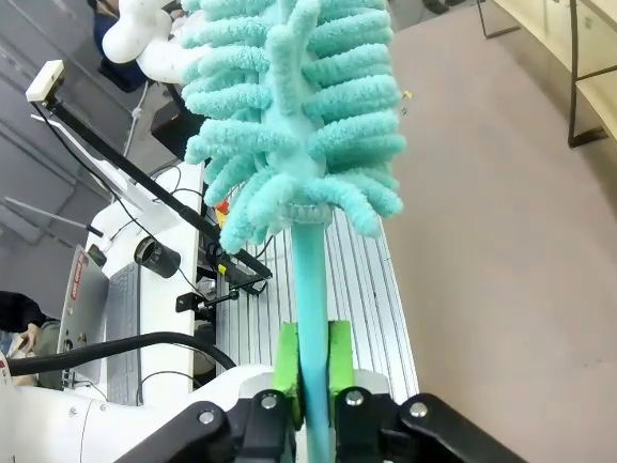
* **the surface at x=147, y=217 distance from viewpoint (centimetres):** 103.8
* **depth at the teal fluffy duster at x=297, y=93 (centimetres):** 9.7
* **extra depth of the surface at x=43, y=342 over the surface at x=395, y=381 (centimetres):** 46.4
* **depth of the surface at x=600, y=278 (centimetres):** 48.2
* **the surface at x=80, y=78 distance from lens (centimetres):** 355.7
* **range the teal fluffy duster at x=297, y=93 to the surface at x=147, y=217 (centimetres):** 104.5
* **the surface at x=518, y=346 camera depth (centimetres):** 50.6
